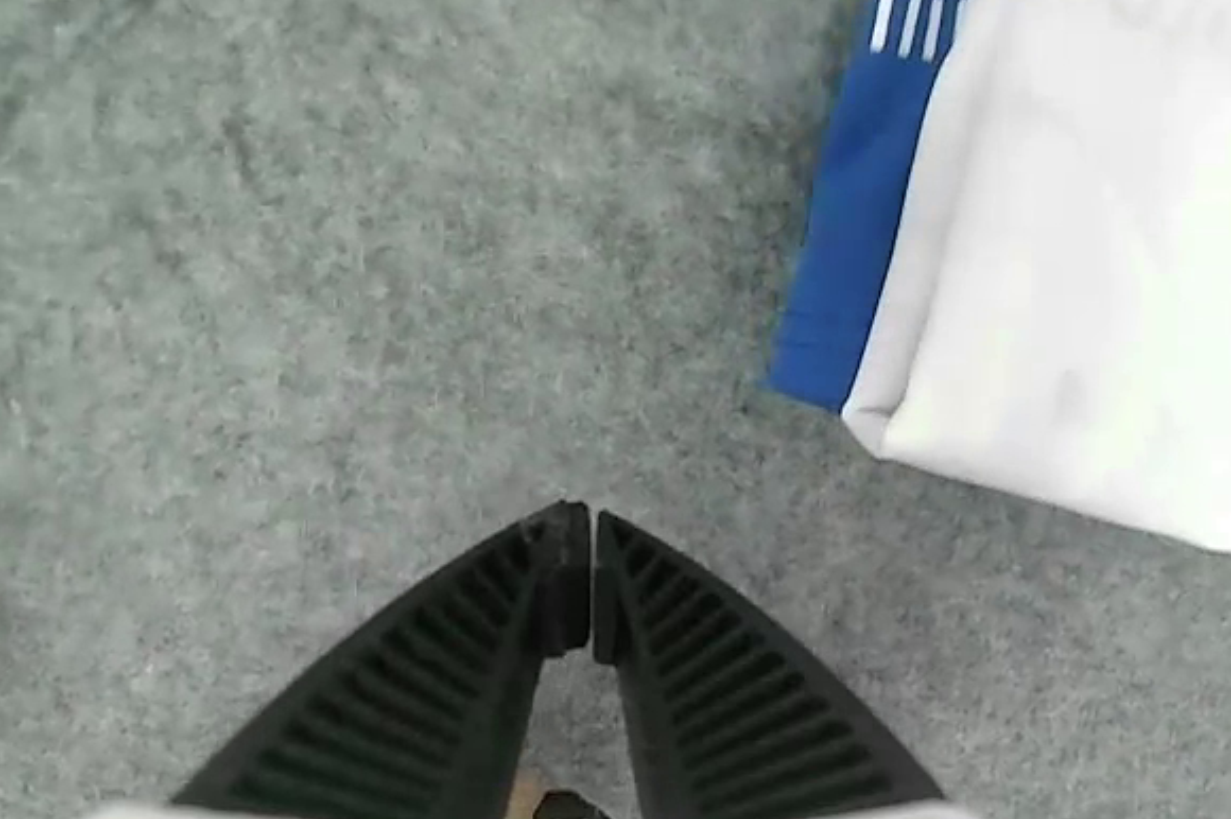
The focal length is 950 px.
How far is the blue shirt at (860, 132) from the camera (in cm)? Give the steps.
Actual span ≈ 1.9 cm
Opposite edges: (831, 124), (915, 147)
Apparent span = sqrt((915 - 831)^2 + (147 - 124)^2) = 87 px
Depth = focal length * actual span / apparent span = 950 * 1.9 / 87 = 20.7 cm
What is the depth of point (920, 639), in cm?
25.6
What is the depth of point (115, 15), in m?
0.216
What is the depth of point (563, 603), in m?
0.122
